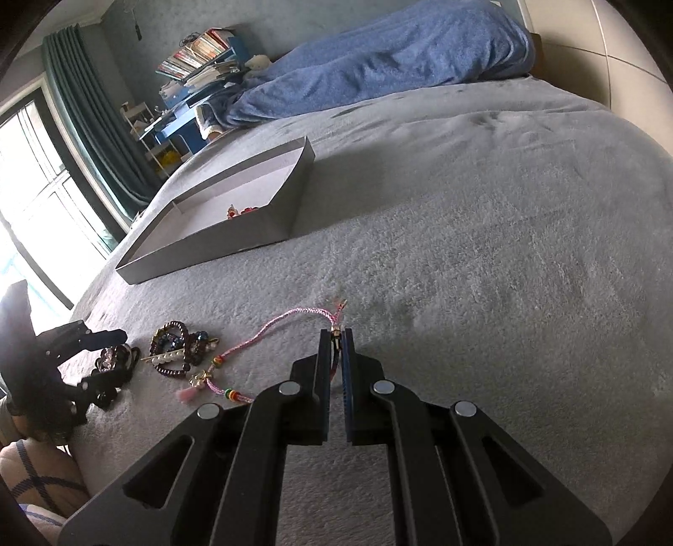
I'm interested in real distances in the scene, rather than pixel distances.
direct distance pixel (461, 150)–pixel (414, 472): 290 mm
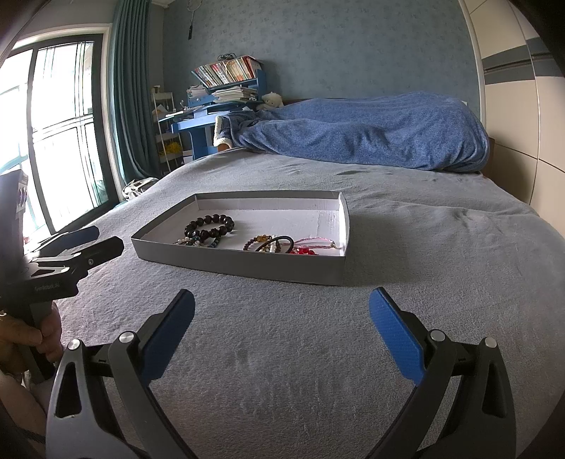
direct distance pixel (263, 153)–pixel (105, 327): 1037 mm
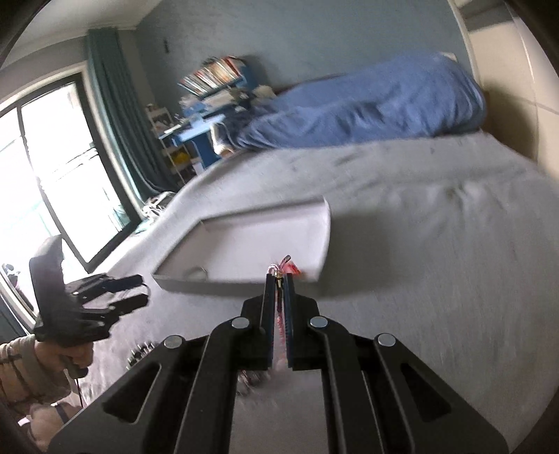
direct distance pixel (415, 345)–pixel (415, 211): 239 mm
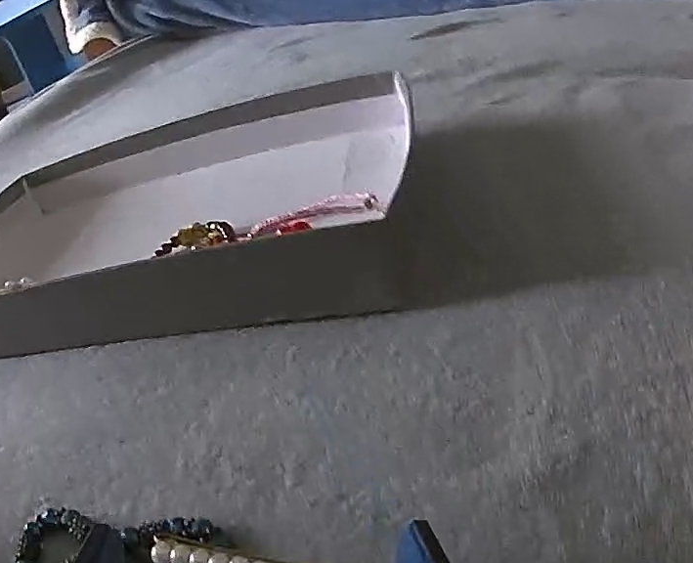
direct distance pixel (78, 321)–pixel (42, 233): 197 mm
